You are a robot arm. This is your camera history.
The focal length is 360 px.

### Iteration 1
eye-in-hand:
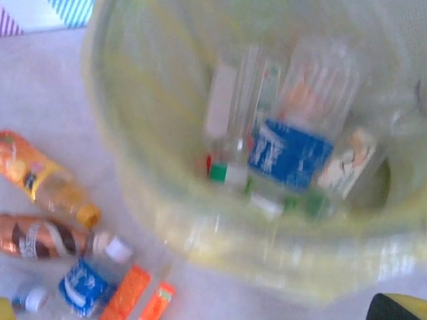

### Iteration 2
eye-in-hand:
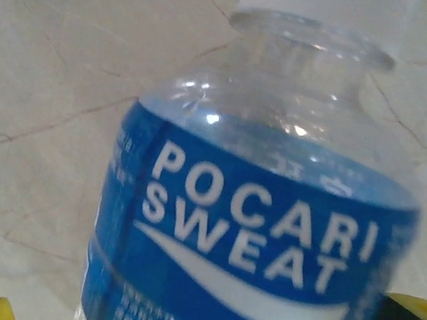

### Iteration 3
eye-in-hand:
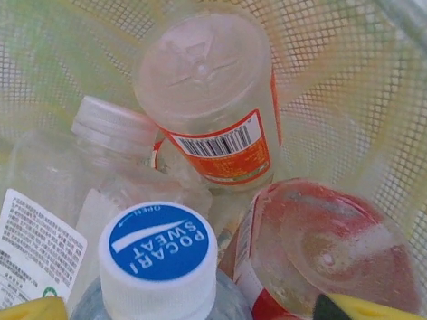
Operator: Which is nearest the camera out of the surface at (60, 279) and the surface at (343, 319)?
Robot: The surface at (343, 319)
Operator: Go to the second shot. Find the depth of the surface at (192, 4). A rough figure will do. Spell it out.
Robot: Ten centimetres
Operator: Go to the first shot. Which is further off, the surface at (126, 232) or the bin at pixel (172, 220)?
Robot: The surface at (126, 232)
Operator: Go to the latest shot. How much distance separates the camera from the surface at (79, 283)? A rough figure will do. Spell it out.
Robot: Fifteen centimetres
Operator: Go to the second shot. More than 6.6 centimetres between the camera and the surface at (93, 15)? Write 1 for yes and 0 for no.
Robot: 1
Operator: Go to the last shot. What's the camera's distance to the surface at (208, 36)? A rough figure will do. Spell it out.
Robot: Fourteen centimetres
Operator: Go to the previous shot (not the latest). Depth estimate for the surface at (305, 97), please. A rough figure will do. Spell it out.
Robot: Ten centimetres
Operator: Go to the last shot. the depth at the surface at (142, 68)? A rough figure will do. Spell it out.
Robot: Fifteen centimetres
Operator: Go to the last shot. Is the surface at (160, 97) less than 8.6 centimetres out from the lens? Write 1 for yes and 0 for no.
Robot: 0
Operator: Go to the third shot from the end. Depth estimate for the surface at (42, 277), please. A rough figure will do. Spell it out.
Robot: Forty-six centimetres
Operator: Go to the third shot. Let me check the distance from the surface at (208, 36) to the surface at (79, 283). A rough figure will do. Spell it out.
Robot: Twelve centimetres
